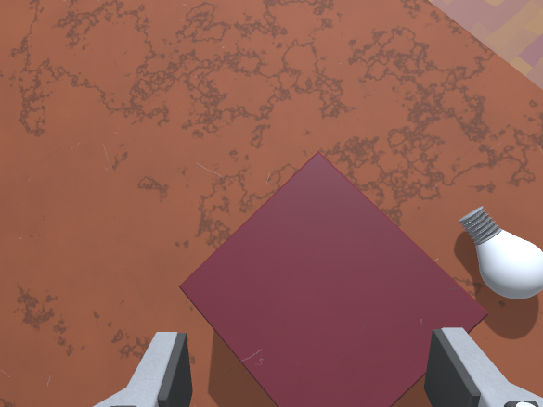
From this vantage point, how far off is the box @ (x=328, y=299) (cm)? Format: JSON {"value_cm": 16}
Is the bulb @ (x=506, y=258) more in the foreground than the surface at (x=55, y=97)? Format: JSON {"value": true}
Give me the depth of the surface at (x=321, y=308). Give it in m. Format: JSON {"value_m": 0.16}
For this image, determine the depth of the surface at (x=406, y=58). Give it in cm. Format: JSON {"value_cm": 23}
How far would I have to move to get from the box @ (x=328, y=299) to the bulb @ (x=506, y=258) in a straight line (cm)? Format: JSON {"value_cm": 9}
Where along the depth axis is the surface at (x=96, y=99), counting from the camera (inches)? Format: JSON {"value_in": 10}
